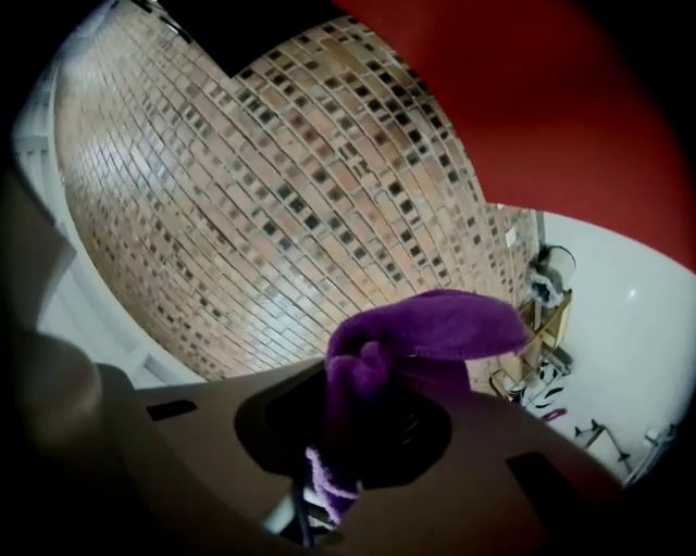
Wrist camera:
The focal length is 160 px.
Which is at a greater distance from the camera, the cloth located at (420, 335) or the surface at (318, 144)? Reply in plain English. Of the cloth located at (420, 335) and the surface at (318, 144), the one farther from the camera is the surface at (318, 144).
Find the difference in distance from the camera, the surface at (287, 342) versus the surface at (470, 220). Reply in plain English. The additional distance from the camera to the surface at (287, 342), beyond the surface at (470, 220), is 144 mm.
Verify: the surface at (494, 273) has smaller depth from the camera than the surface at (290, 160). No
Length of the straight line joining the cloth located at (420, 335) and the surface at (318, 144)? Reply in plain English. The 3D distance between the cloth located at (420, 335) and the surface at (318, 144) comes to 590 mm.
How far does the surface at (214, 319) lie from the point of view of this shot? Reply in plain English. In camera coordinates, the surface at (214, 319) has a depth of 649 mm.
